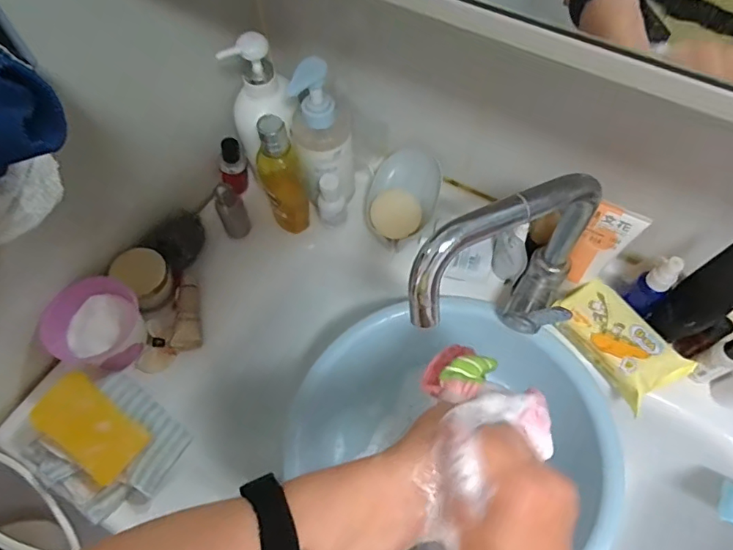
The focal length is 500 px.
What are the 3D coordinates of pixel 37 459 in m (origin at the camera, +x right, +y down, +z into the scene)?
(-0.310, 0.174, 0.473)

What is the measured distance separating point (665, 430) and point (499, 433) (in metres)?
0.327

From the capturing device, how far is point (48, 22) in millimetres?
380

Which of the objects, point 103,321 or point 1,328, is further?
point 103,321

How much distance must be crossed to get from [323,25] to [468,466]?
1.448 feet

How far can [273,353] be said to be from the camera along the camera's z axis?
601 mm

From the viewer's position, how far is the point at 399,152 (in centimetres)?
59.6

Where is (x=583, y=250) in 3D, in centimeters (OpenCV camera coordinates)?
(21.0, -2.4, 48.7)

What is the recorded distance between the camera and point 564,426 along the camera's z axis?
0.529m

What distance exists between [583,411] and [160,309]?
45.4 centimetres

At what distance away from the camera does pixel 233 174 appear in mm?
608

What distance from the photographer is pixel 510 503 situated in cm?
27.4

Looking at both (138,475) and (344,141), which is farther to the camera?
(344,141)

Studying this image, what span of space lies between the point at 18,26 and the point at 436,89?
0.388m

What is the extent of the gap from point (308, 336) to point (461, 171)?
276 mm

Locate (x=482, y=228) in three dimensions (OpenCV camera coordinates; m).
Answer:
(0.083, -0.033, 0.360)

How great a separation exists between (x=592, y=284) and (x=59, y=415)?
1.775 ft

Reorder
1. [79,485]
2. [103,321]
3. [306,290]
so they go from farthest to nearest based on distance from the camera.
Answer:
[306,290] > [103,321] > [79,485]

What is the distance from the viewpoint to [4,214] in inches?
13.33

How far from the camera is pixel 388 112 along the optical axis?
57.7 centimetres

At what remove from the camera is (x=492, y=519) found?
0.276 m

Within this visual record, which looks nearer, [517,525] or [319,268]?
[517,525]

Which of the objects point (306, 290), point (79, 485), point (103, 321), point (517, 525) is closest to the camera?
point (517, 525)
